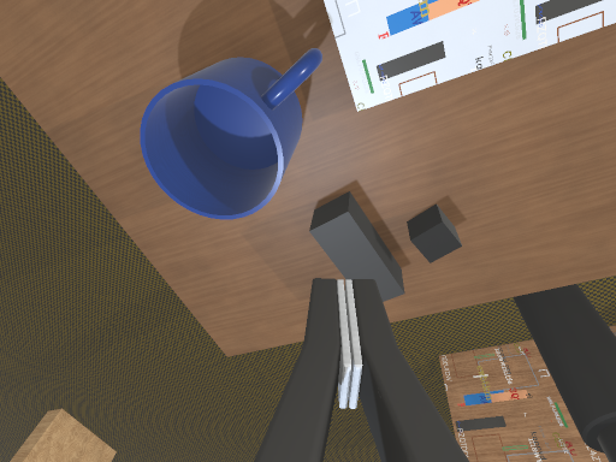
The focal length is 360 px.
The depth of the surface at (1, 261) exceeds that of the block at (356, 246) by 1.38 metres.
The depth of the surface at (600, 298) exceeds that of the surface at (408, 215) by 1.06 metres.
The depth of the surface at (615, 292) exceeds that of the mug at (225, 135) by 1.06 metres.
